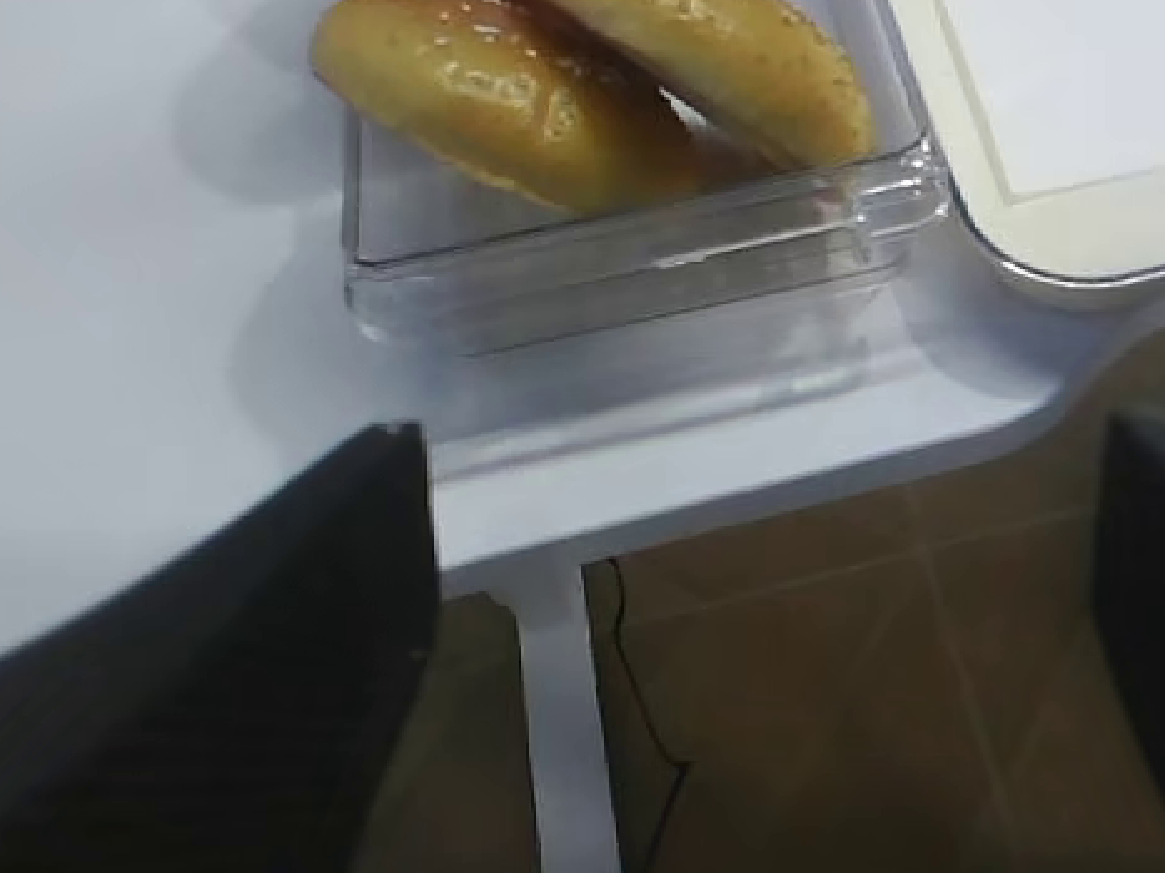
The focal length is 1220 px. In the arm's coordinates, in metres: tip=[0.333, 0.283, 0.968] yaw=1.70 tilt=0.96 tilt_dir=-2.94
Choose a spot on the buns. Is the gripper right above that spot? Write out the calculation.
Buns: at (674, 38)
Where the gripper would land: (834, 823)
Error right in the picture: about -0.022 m
Error up in the picture: about 0.136 m
Picture right, in the arm's axes = (cos(yaw), sin(yaw)) = (cos(1.70), sin(1.70)) = (-0.129, 0.992)
Picture up, in the arm's axes = (-sin(yaw), cos(yaw)) = (-0.992, -0.129)
Move = error right * picture right + error up * picture up = -0.022 * (-0.129, 0.992) + 0.136 * (-0.992, -0.129) = (-0.132, -0.039) m
Target = tip + move = (0.333, 0.283) + (-0.132, -0.039) = (0.201, 0.244) m
Length of the move = sqrt((-0.132)^2 + (-0.039)^2) = 0.138 m
Lined up (within 0.02 m)? 0.138 >= 0.02, so no
